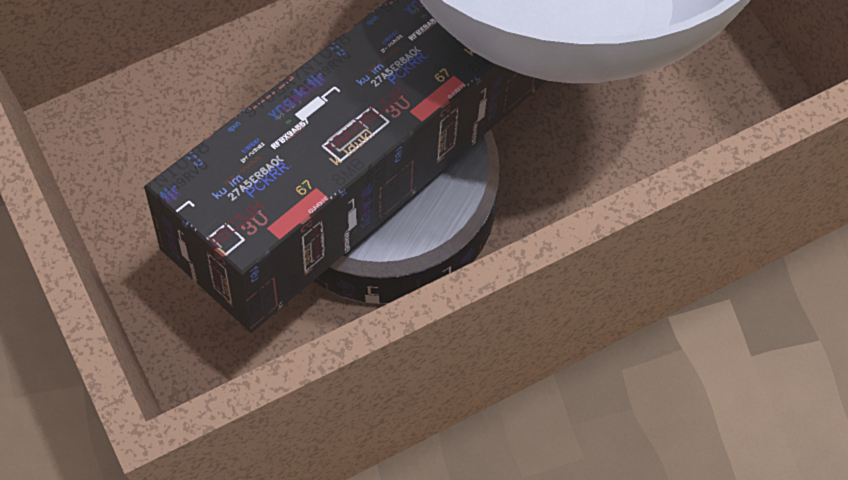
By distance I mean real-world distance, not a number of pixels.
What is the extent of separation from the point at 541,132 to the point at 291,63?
0.104m

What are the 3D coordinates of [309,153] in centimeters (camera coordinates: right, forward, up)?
(-3.6, 43.5, 2.8)

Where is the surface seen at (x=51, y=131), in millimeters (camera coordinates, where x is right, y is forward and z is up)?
(-145, 534, 42)

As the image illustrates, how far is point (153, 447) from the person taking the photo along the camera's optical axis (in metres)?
0.365

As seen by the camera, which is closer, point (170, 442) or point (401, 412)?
point (170, 442)

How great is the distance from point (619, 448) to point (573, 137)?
12.4 cm

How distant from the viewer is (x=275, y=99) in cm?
44.6

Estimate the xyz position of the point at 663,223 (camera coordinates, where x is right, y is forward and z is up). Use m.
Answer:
(0.071, 0.405, 0.005)

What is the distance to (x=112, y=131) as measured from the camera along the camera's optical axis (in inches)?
21.03

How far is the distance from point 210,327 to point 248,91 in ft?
0.326

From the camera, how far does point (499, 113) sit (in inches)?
19.20

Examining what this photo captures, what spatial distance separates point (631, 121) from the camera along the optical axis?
21.08 inches

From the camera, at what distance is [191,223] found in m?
0.420

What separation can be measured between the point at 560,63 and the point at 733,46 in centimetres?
17.0

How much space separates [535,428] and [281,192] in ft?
0.438

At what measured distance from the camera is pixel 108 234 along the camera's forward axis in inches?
20.34

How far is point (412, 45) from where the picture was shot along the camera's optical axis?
45.9cm

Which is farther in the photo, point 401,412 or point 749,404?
point 749,404

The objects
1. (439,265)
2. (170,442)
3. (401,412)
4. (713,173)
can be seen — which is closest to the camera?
(170,442)

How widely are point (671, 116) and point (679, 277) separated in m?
0.093

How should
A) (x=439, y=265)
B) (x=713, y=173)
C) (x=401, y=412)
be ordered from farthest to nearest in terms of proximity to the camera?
(x=439, y=265), (x=401, y=412), (x=713, y=173)

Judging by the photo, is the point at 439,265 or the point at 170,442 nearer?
the point at 170,442

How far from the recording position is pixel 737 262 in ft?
1.604
